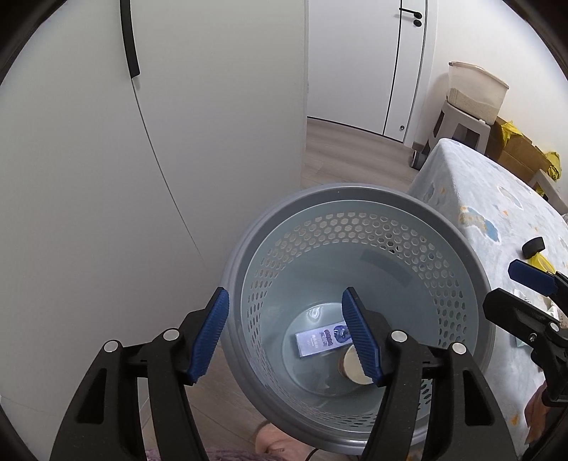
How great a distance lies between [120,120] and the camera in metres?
0.18

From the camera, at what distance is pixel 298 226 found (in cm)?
24.7

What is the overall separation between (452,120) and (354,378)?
4.001 ft

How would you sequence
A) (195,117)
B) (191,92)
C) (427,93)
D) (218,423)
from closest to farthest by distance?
(191,92) → (195,117) → (218,423) → (427,93)

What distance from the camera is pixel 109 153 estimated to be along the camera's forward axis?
7.34 inches

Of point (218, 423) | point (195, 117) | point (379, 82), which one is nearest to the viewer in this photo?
point (195, 117)

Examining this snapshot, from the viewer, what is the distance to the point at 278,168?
615mm

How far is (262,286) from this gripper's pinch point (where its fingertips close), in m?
0.11

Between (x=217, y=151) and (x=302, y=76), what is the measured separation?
0.37 metres

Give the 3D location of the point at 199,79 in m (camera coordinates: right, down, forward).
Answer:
(-0.132, -0.251, 0.249)

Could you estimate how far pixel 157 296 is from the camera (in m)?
0.36

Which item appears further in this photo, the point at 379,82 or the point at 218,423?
the point at 379,82

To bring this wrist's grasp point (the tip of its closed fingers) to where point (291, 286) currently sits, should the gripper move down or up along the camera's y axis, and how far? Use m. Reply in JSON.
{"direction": "down", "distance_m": 0.028}

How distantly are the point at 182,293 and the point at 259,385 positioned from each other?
376 mm

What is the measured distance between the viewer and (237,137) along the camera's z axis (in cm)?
40.0

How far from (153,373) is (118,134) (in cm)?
27.4

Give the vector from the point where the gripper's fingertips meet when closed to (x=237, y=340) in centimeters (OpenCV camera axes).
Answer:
(-3.2, 3.2, 0.6)

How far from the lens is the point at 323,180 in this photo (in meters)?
1.01

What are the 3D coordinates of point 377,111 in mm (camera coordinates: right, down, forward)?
(638, -903, 1219)

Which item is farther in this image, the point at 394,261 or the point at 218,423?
the point at 218,423

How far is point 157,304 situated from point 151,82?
0.38 m

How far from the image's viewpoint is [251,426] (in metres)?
0.43

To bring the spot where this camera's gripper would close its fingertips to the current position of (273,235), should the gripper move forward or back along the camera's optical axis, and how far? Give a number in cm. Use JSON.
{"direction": "forward", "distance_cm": 9.3}

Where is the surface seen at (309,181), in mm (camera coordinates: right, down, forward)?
(113, -291, 1006)

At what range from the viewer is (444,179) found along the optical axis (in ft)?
1.09

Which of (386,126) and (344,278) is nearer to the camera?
(344,278)

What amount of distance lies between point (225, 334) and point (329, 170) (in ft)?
3.47
